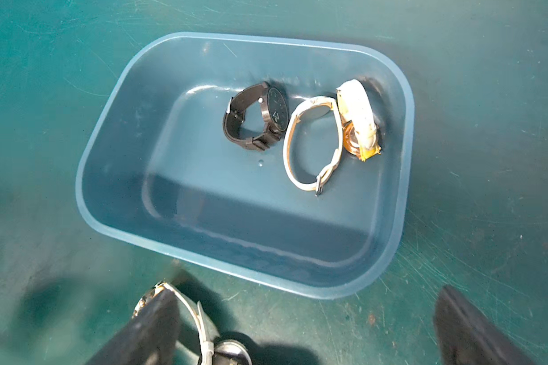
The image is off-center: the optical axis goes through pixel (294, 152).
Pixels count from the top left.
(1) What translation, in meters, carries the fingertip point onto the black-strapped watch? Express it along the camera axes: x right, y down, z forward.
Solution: (-0.028, -0.091, 0.162)
